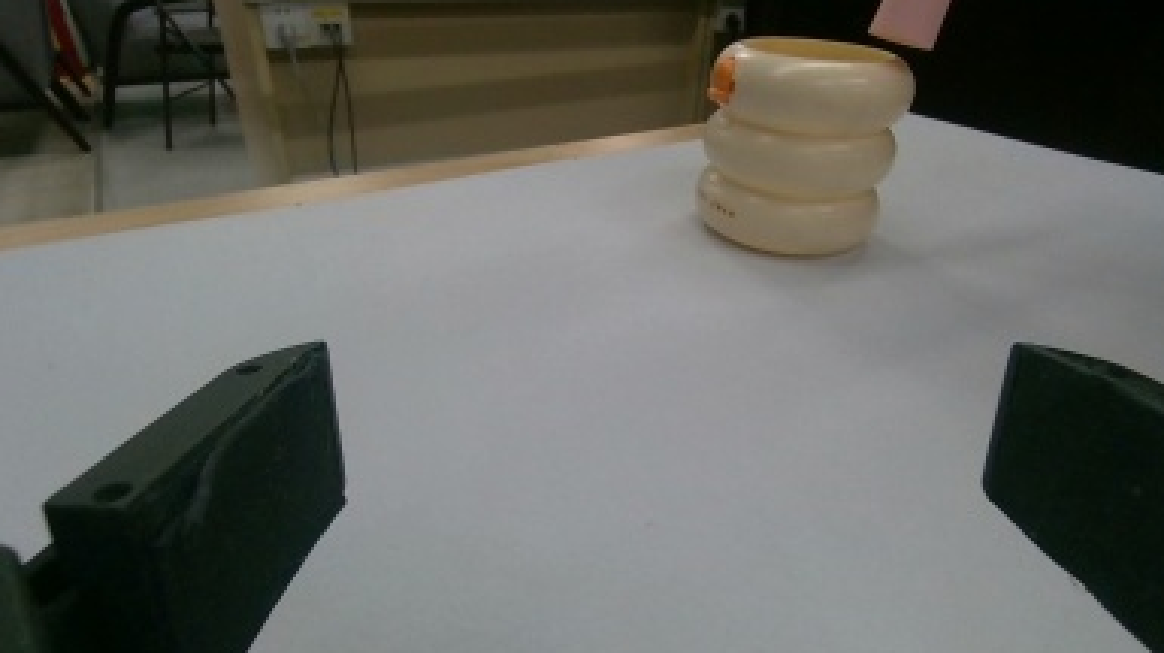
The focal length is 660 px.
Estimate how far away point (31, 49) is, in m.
2.658
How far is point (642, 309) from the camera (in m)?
0.302
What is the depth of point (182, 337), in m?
0.264
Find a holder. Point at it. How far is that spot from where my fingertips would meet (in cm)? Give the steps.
Where the fingertips would meet: at (652, 391), depth ≈ 11.2 cm
Holder: at (805, 140), depth ≈ 32.4 cm
Ahead = object depth − fingertip depth = 32.4 − 11.2 = 21.2 cm
Right of the fingertips ≈ 9.6 cm
Down from the fingertips ≈ -11.2 cm
Straight-line distance = √(ahead² + right² + down²) = √(21.2² + 9.6² + (-11.2)²) = 25.8 cm
